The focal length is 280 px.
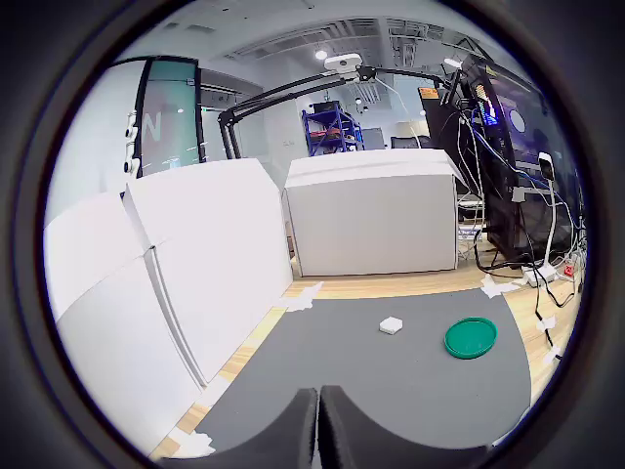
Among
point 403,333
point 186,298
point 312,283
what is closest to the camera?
point 186,298

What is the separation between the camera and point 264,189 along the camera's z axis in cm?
49.6

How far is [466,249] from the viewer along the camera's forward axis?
22.49 inches

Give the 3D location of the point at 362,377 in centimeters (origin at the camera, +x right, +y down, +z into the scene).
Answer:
(5.5, 15.7, 27.9)

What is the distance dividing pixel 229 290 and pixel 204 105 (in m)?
3.276

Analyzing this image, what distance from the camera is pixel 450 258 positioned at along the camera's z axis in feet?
1.609

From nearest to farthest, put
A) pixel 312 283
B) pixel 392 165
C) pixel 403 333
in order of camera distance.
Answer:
pixel 403 333, pixel 392 165, pixel 312 283

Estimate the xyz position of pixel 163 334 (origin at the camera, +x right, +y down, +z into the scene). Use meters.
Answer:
(-0.159, 0.097, 0.227)

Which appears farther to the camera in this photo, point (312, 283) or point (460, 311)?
point (312, 283)

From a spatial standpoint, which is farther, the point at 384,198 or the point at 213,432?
the point at 384,198

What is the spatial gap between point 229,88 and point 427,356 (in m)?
4.008

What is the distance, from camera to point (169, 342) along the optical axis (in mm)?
233

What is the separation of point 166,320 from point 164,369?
2.39 inches

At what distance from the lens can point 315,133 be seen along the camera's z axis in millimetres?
4744

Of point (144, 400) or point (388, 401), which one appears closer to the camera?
point (144, 400)

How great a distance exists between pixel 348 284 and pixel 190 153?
2.682 meters

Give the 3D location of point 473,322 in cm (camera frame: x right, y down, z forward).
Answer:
(22.4, 11.5, 30.8)

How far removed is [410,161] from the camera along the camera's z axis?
485 mm

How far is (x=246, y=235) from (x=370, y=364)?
26.5 cm

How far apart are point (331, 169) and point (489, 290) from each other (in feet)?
1.287

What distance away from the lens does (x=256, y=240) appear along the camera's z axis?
1.478 feet

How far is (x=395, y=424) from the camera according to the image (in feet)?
0.623

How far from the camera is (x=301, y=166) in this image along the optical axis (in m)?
0.569
